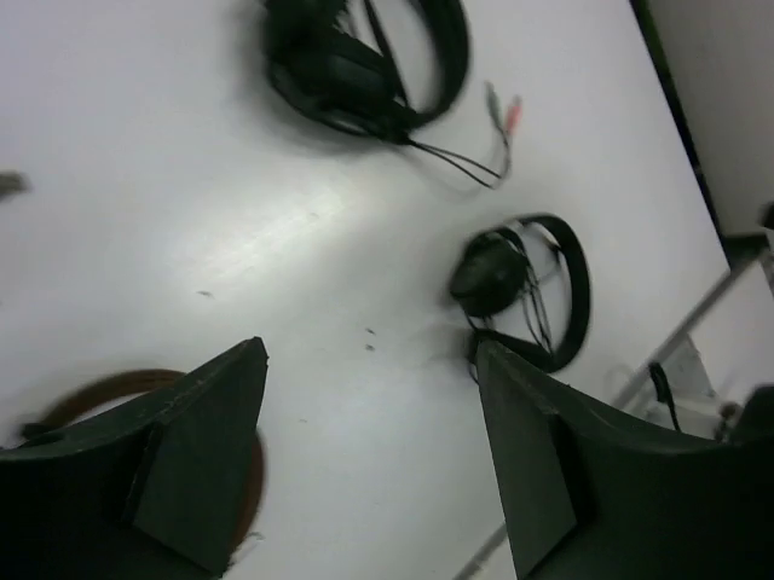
- gripper advance to level with the headphones seen at [492, 277]: 17.9 cm
- side shift to align with the headphones seen at [492, 277]: 9.2 cm right
